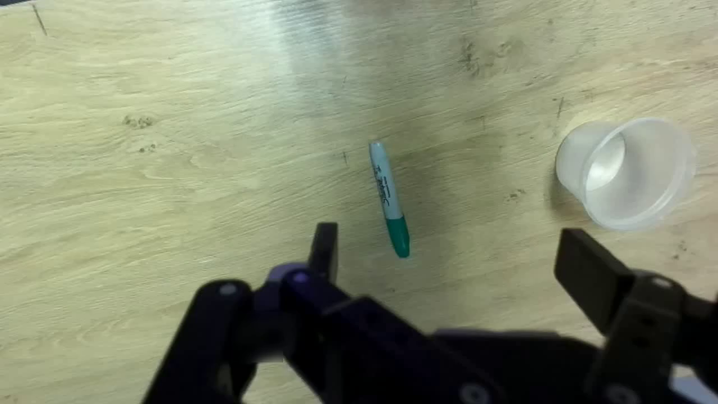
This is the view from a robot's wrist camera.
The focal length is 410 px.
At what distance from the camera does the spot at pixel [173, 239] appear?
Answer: 44.5 centimeters
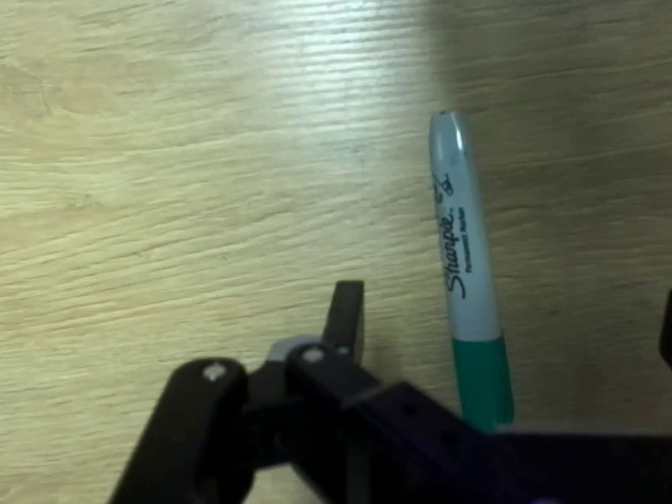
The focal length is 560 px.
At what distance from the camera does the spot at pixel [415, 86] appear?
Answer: 22.1 centimeters
